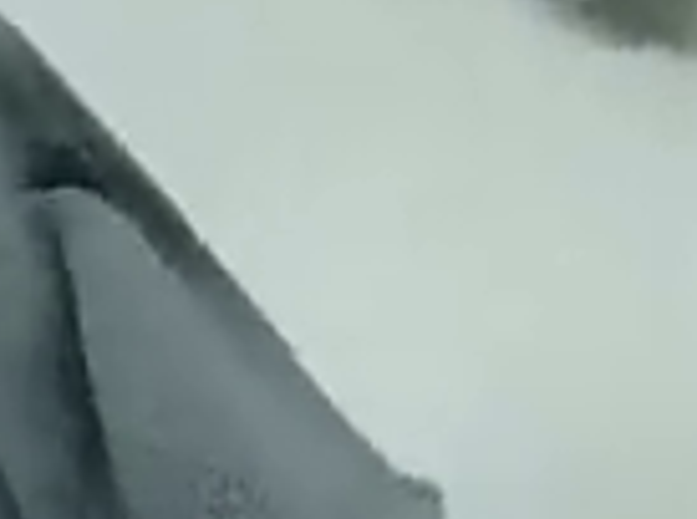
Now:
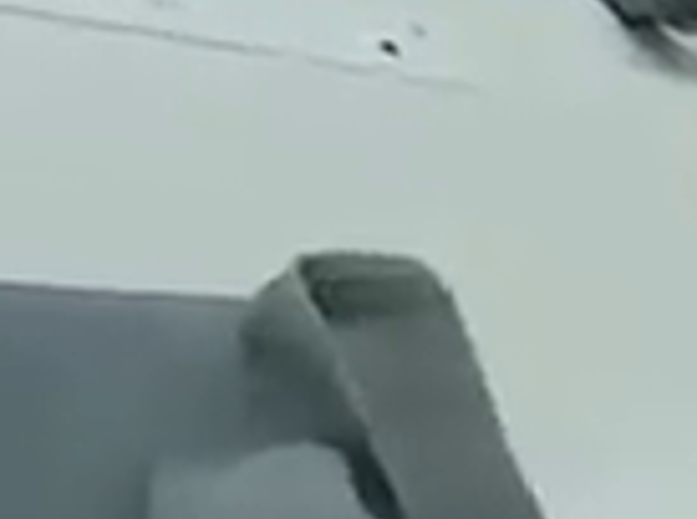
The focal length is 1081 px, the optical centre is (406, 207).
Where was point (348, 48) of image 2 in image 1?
out of view
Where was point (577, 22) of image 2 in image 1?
out of view
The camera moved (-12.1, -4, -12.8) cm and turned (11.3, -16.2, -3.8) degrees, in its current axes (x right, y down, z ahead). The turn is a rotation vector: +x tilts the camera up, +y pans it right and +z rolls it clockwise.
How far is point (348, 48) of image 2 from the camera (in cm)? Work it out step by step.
Match in image 1: out of view, so can't triangulate
Depth ≈ 52.1 cm
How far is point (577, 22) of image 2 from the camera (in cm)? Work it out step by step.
Match in image 1: out of view, so can't triangulate
Depth ≈ 67.9 cm
